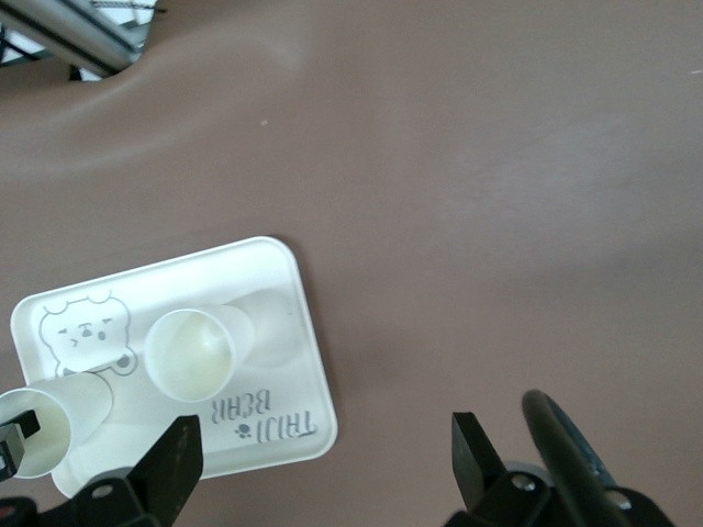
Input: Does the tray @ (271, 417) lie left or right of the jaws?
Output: left
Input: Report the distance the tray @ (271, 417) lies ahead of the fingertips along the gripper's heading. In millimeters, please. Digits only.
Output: 246
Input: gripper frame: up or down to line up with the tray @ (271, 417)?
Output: down
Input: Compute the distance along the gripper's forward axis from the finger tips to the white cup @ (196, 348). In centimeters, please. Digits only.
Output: 24.6
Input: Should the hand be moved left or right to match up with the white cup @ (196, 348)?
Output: left
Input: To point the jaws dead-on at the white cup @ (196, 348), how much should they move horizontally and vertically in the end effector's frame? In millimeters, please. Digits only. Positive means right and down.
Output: -141, 50
